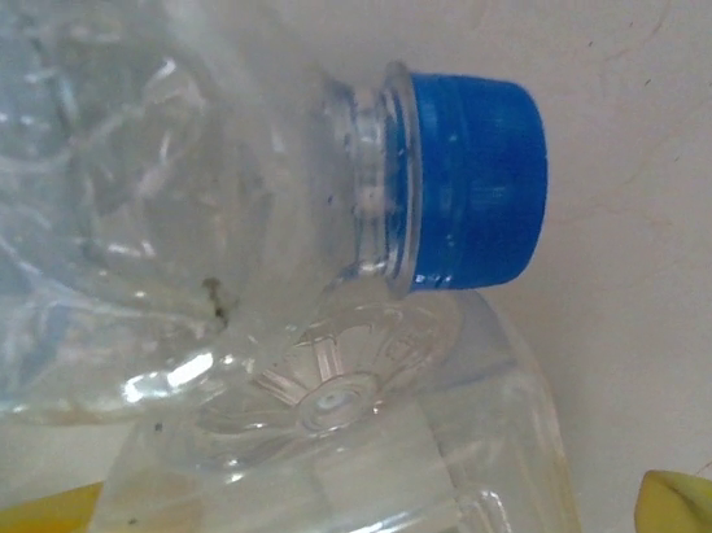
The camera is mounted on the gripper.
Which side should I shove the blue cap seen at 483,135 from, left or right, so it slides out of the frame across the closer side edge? left
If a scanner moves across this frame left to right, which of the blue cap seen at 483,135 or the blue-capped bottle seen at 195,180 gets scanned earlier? the blue-capped bottle
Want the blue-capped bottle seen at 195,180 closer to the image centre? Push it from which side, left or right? left
